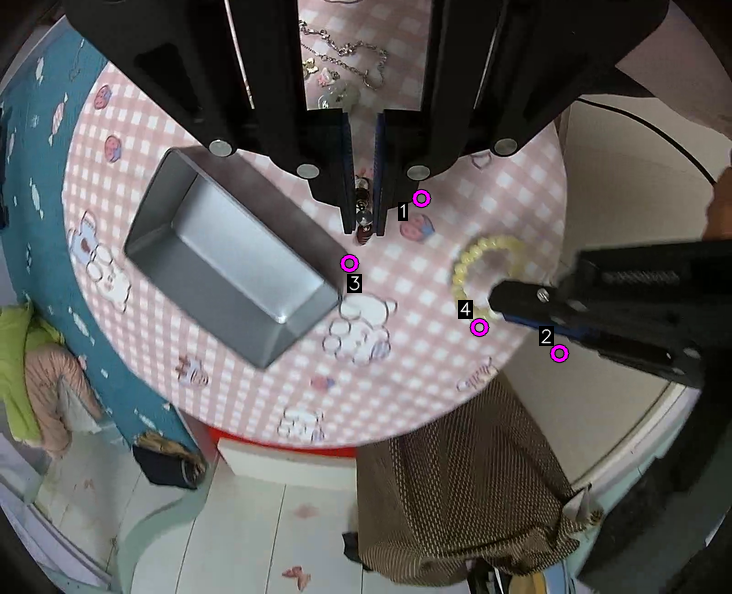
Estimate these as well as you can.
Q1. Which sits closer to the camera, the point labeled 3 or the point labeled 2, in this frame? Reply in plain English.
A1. Between the point labeled 3 and the point labeled 2, the one closer to the camera is the point labeled 3.

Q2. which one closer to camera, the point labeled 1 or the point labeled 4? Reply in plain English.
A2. Of the point labeled 1 and the point labeled 4, nearest the camera position is the point labeled 1.

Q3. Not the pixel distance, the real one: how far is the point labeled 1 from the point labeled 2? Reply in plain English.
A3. The direct distance between the point labeled 1 and the point labeled 2 works out to 777 millimetres.

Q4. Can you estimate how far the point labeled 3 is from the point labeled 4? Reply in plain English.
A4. The estimated distance from the point labeled 3 to the point labeled 4 is 139 millimetres.

